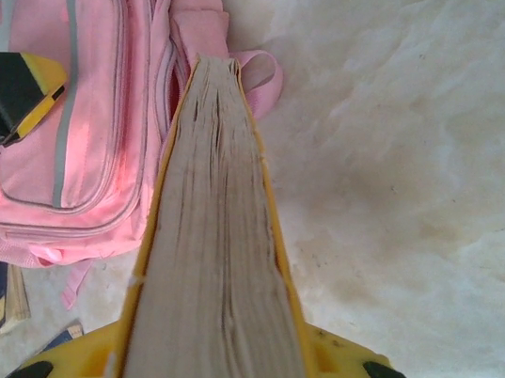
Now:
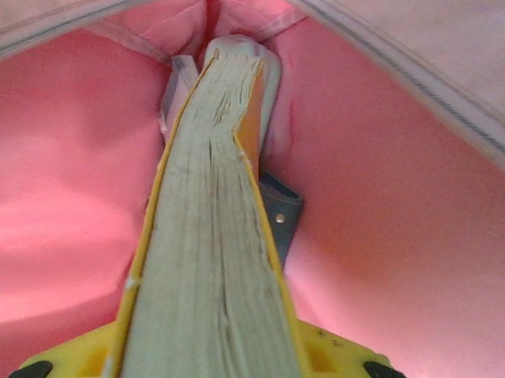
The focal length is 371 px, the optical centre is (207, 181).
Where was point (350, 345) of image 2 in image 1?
on the gripper
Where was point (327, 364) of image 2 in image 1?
on the gripper
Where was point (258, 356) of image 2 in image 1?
on the gripper
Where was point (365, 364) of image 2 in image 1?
on the gripper
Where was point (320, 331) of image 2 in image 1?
on the gripper
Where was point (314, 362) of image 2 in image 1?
on the gripper
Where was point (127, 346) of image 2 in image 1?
on the gripper
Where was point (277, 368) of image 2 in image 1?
on the gripper
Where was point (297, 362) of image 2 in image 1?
on the gripper
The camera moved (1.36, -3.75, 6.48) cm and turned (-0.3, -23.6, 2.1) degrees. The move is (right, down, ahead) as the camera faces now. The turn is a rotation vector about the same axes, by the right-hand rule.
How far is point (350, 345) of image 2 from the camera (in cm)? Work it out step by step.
Same point in image 1: it moves with the camera, so can't triangulate
Depth by eye: about 6.8 cm
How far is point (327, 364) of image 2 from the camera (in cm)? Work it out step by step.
Same point in image 1: it moves with the camera, so can't triangulate
Depth by eye: about 6.5 cm
